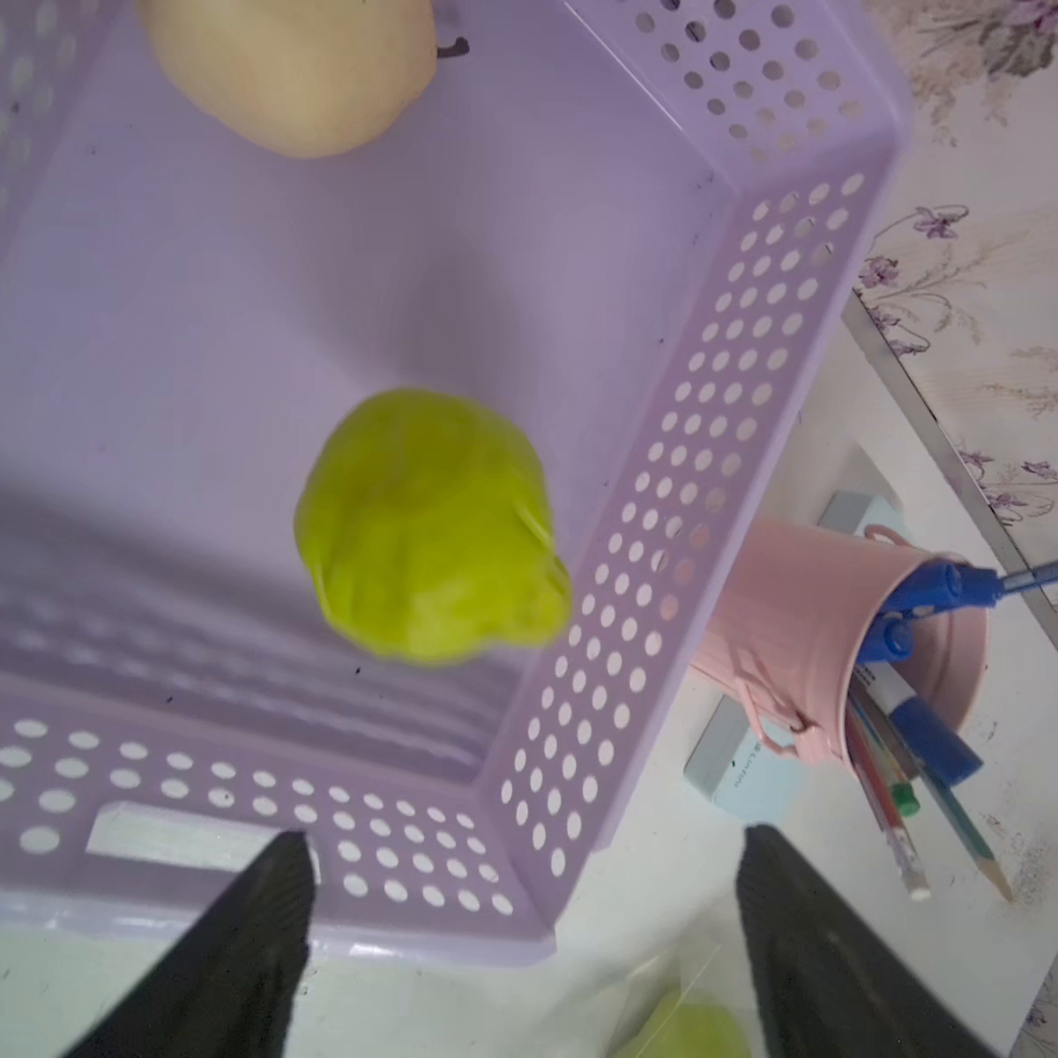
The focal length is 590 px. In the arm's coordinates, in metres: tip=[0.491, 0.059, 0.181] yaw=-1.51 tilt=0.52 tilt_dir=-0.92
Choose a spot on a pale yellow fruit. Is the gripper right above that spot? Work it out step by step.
Pale yellow fruit: pixel (289, 63)
Spot straight below the gripper: (353, 579)
Error right in the picture ≈ -0.017 m
Error up in the picture ≈ 0.152 m
Picture right, in the arm's axes = (cos(yaw), sin(yaw)) = (cos(-1.51), sin(-1.51)) = (0.061, -0.998)
Picture up, in the arm's axes = (-sin(yaw), cos(yaw)) = (0.998, 0.061)
Move = error right × picture right + error up × picture up = -0.017 × (0.061, -0.998) + 0.152 × (0.998, 0.061) = (0.151, 0.026) m
Goal = tip + move = (0.491, 0.059) + (0.151, 0.026) = (0.642, 0.085) m
Distance to move = √(0.151² + 0.026²) = 0.153 m
Lined up (within 0.02 m)? 0.153 ≥ 0.02, so no
